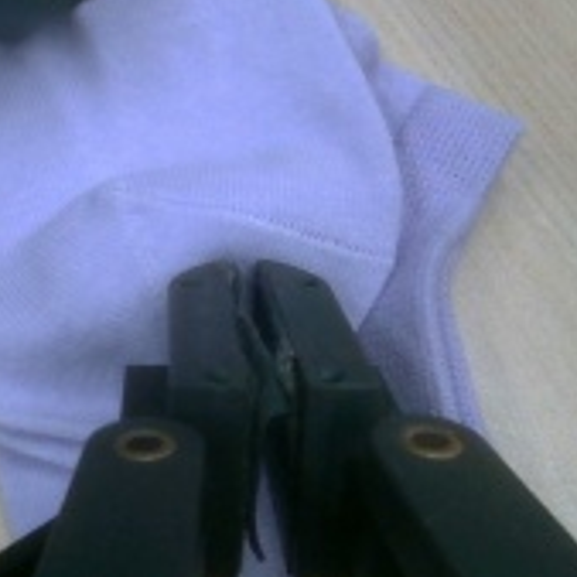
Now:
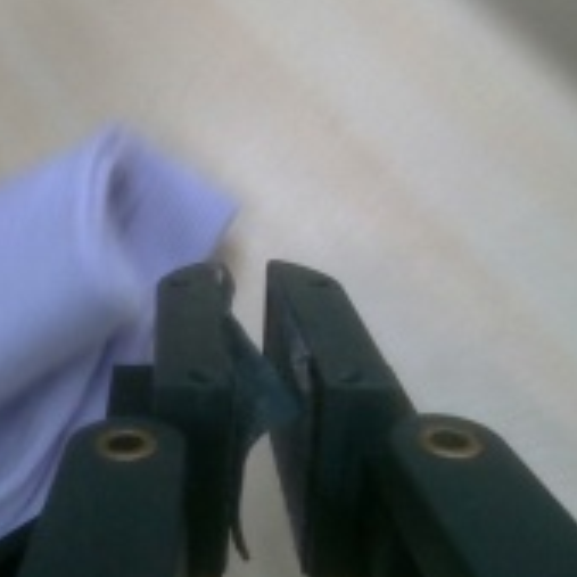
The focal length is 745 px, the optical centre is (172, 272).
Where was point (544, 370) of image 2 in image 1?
out of view
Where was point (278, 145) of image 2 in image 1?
out of view
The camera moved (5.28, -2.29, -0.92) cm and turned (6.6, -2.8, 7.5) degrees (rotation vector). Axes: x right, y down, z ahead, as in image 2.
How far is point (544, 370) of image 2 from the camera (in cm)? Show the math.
In image 1: out of view, so can't triangulate
Estimated depth ≈ 12.5 cm
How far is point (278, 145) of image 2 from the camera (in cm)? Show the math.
In image 1: out of view, so can't triangulate
Estimated depth ≈ 15.4 cm
